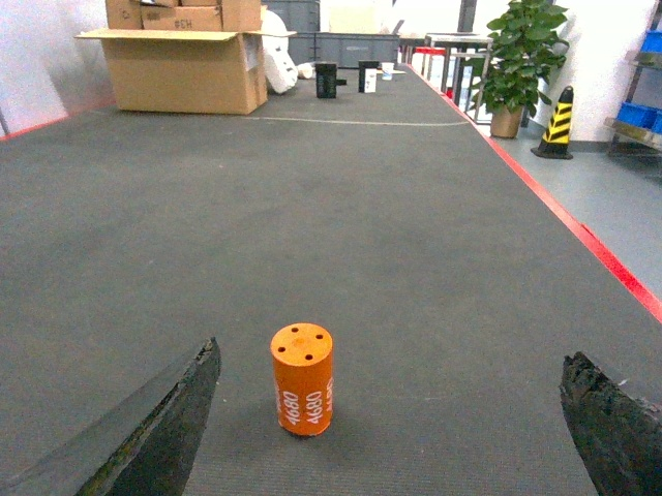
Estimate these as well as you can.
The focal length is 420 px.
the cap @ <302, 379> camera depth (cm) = 29
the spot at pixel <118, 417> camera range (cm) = 7
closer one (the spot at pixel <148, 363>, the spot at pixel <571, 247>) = spot at pixel <148, 363>
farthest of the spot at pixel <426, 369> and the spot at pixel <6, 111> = spot at pixel <6, 111>
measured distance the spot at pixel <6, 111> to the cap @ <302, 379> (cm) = 133
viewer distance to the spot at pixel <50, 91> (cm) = 128
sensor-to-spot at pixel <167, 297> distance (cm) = 49
